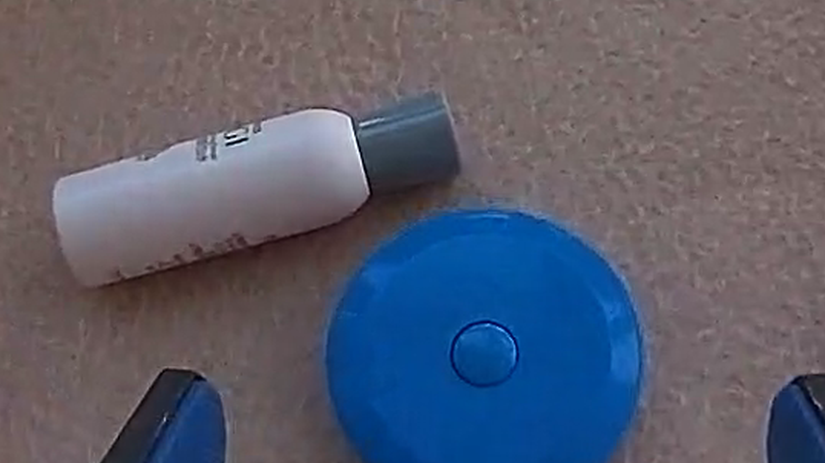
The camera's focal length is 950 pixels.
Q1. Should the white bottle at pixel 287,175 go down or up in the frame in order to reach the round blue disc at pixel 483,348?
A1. down

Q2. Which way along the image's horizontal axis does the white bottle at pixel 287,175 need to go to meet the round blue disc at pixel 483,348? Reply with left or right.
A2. right

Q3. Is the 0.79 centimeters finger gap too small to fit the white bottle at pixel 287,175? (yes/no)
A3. yes

